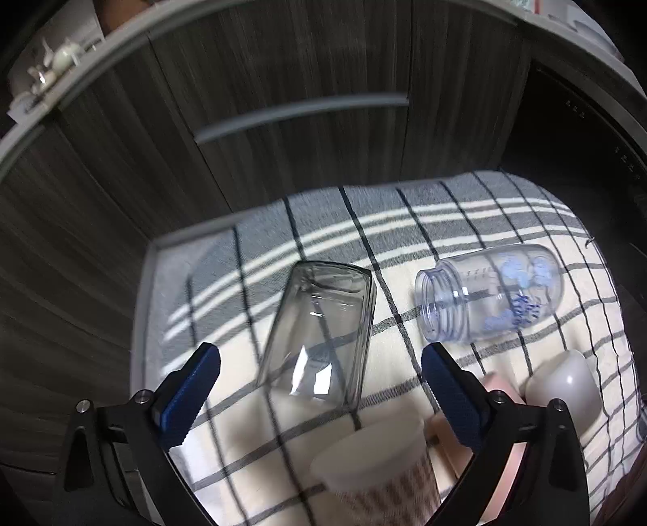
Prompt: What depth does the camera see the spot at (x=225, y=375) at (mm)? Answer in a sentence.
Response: Looking through the camera, the spot at (x=225, y=375) is about 188 millimetres away.

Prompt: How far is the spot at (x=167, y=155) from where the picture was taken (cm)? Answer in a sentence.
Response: The spot at (x=167, y=155) has a depth from the camera of 54 centimetres.

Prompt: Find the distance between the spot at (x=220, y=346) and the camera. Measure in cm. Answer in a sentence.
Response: In camera coordinates, the spot at (x=220, y=346) has a depth of 20 centimetres.

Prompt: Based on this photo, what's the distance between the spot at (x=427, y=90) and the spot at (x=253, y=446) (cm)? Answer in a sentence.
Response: A straight line from the spot at (x=427, y=90) to the spot at (x=253, y=446) would be 80 centimetres long.

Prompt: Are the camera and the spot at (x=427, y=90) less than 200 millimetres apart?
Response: Nope.

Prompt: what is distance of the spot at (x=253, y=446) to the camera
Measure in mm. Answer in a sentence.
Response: Seen from the camera, the spot at (x=253, y=446) lies at a depth of 157 millimetres.

